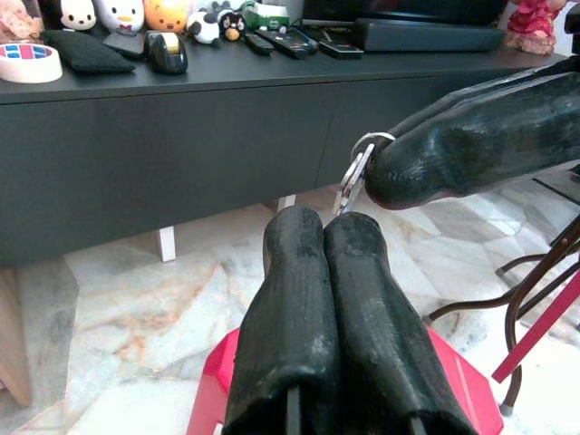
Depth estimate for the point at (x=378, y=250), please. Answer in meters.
0.084 m
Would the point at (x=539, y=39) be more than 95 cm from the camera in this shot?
yes
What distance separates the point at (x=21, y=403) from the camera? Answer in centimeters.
71.4 cm
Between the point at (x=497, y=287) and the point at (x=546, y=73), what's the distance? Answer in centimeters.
128.3 cm
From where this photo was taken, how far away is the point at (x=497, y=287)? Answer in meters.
1.216 m
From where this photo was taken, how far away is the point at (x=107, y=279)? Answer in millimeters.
983 mm
